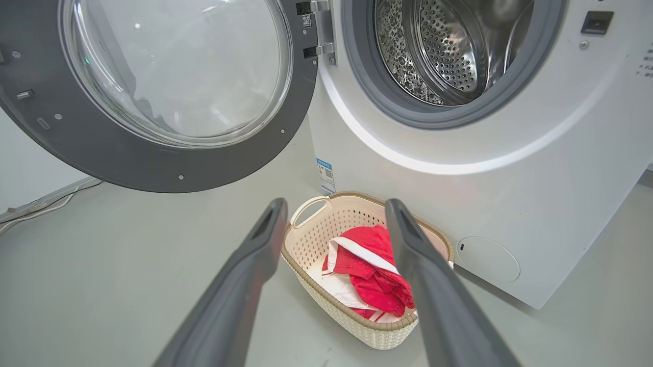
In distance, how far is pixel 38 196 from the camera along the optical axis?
798 mm

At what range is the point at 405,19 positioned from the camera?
25.40 inches

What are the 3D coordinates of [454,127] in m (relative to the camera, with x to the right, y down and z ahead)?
(0.202, -0.084, 0.389)

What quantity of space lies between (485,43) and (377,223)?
0.504 metres

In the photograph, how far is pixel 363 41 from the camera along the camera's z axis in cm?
45.2

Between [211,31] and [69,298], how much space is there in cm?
69.2

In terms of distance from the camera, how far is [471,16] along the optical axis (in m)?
0.580

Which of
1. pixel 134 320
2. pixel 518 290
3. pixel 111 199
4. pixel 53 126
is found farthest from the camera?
pixel 111 199

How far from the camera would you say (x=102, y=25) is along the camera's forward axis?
284mm

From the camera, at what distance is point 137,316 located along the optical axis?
520 millimetres

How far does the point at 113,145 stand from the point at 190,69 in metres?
0.154

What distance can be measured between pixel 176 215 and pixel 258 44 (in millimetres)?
622

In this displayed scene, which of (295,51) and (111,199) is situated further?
(111,199)

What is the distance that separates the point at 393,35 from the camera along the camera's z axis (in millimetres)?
636

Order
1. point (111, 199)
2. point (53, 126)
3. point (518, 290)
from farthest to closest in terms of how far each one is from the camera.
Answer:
1. point (111, 199)
2. point (518, 290)
3. point (53, 126)

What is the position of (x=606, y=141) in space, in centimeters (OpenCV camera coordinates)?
(29.8, -4.2, 25.2)

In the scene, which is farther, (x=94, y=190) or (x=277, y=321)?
(x=94, y=190)

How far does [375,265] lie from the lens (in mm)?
433

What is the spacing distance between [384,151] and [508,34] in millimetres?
401

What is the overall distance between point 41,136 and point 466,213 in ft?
2.033

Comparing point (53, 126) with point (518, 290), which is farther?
point (518, 290)

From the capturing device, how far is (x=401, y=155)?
0.487 metres

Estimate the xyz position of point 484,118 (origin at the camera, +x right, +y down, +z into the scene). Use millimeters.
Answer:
(225, -88, 349)
